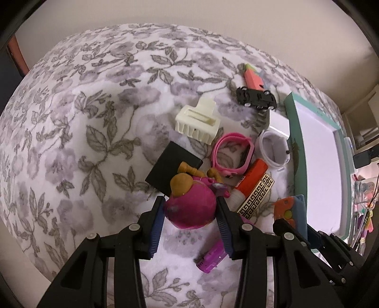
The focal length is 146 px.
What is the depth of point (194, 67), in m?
0.233
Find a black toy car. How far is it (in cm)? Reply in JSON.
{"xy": [257, 97], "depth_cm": 20.1}
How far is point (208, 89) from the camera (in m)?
0.219
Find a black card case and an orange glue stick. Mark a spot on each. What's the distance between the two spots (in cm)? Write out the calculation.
Black card case: pixel (174, 169), depth ≈ 14.6 cm
Orange glue stick: pixel (251, 178), depth ≈ 15.9 cm
Offset across the image ≈ 8.8 cm
Depth offset = 15.9 − 14.6 = 1.3 cm
Straight-line distance = √(offset across the image² + depth offset²) = √(8.8² + 1.3²) = 8.9 cm
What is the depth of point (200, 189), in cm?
10.1
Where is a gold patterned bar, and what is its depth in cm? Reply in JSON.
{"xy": [257, 198], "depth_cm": 16.1}
